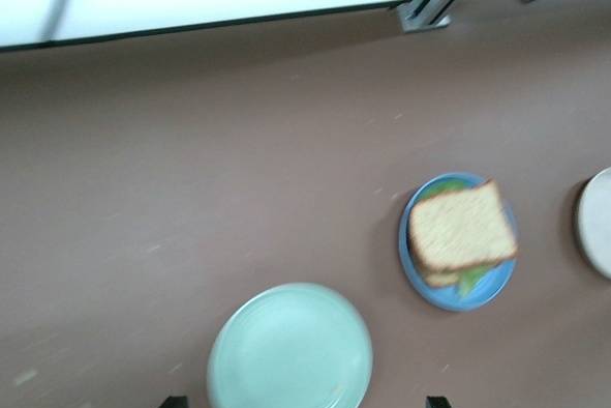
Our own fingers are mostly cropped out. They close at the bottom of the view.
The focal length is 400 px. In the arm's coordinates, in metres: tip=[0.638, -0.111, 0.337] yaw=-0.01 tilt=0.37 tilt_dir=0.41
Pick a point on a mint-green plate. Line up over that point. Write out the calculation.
Mint-green plate: at (291, 368)
Where the gripper would land: (234, 322)
Error right in the picture ≈ 0.071 m
Error up in the picture ≈ -0.062 m
Picture right, in the arm's axes = (cos(yaw), sin(yaw)) = (cos(-0.01), sin(-0.01)) = (1.000, -0.010)
Picture up, in the arm's axes = (-sin(yaw), cos(yaw)) = (0.010, 1.000)
Move = error right × picture right + error up × picture up = 0.071 × (1.000, -0.010) + (-0.062) × (0.010, 1.000) = (0.070, -0.063) m
New position = tip + move = (0.638, -0.111) + (0.070, -0.063) = (0.708, -0.174) m
Distance to move = √(0.070² + (-0.063)²) = 0.094 m
Lined up to begin with (within 0.02 m)? 0.094 ≥ 0.02, so no
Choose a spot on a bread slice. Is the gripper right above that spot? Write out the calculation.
Bread slice: at (460, 230)
Where the gripper would land: (234, 322)
Error right in the picture ≈ 0.306 m
Error up in the picture ≈ 0.113 m
Picture right, in the arm's axes = (cos(yaw), sin(yaw)) = (cos(-0.01), sin(-0.01)) = (1.000, -0.010)
Picture up, in the arm's axes = (-sin(yaw), cos(yaw)) = (0.010, 1.000)
Move = error right × picture right + error up × picture up = 0.306 × (1.000, -0.010) + 0.113 × (0.010, 1.000) = (0.307, 0.110) m
New position = tip + move = (0.638, -0.111) + (0.307, 0.110) = (0.945, -0.001) m
Distance to move = √(0.307² + 0.110²) = 0.326 m
Lined up (within 0.02 m)? 0.326 ≥ 0.02, so no
